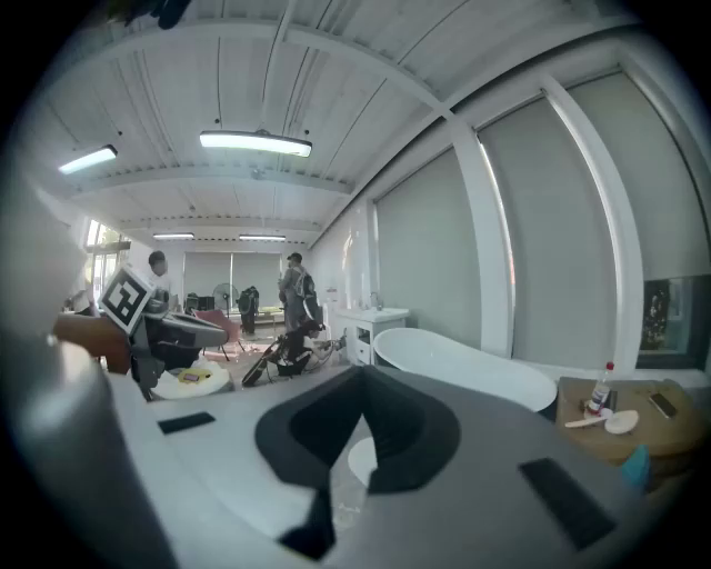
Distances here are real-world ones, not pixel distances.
A straight line from the spot at pixel <241, 246> to the spot at pixel <428, 146> would be 4.59 meters long.
Along the camera's viewing axis, the spot at pixel <241, 246> is 3.85 meters out.
Of the spot at pixel <394, 155> and the spot at pixel <483, 347>, the one in front from the camera's view is the spot at pixel <483, 347>.
